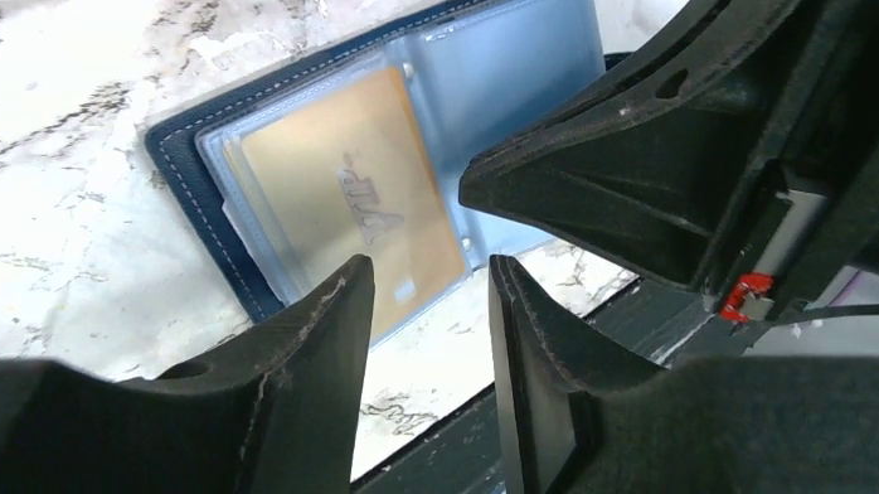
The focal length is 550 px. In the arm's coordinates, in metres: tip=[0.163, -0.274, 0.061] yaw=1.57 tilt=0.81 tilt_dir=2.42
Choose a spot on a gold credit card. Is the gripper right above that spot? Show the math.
Gold credit card: pixel (338, 159)
Going straight down, the gripper lands at: (368, 226)
Gap right in the image ≈ -0.009 m
Gap up in the image ≈ 0.025 m
Image right, in the arm's axes = (cos(yaw), sin(yaw)) = (cos(1.57), sin(1.57)) = (0.001, 1.000)
Image up, in the arm's axes = (-sin(yaw), cos(yaw)) = (-1.000, 0.001)
Move = gap right · image right + gap up · image up = -0.009 · (0.001, 1.000) + 0.025 · (-1.000, 0.001) = (-0.025, -0.009) m
Goal = tip + move = (0.163, -0.274) + (-0.025, -0.009) = (0.138, -0.283) m
Length of the move = √((-0.025)² + (-0.009)²) = 0.027 m
Lined up (within 0.02 m)? 0.027 ≥ 0.02, so no
